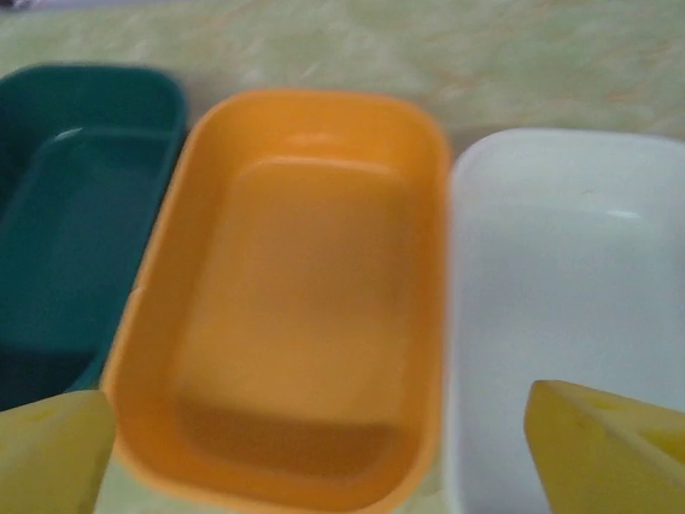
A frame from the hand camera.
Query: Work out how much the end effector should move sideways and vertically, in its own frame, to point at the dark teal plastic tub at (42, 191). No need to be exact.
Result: 0.21 metres left and 0.06 metres down
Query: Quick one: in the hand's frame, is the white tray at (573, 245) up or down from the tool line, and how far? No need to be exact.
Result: 0.07 metres down
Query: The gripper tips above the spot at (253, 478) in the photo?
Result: yes
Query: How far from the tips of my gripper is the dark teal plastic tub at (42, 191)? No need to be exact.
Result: 0.35 metres
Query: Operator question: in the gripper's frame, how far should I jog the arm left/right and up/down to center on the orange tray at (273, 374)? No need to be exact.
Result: 0.02 metres left and 0.13 metres down
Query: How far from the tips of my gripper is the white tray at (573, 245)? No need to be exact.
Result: 0.28 metres
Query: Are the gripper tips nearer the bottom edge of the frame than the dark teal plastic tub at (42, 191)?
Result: yes
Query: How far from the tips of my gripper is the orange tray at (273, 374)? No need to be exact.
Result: 0.20 metres
